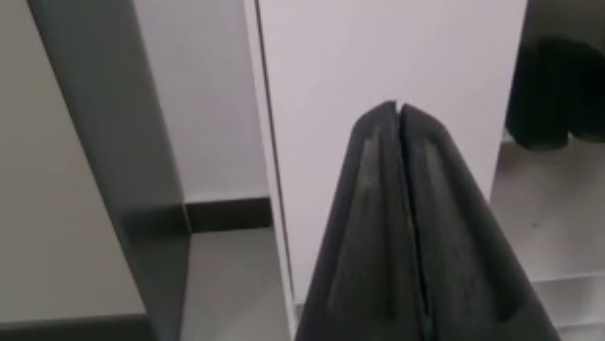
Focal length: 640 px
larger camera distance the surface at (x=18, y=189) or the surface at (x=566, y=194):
The surface at (x=566, y=194)
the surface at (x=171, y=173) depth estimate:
1.076 m
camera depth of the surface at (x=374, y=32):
0.620 m
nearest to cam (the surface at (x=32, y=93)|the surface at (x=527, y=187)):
The surface at (x=32, y=93)
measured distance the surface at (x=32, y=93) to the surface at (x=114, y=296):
0.337 m
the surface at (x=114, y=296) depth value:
0.882 m
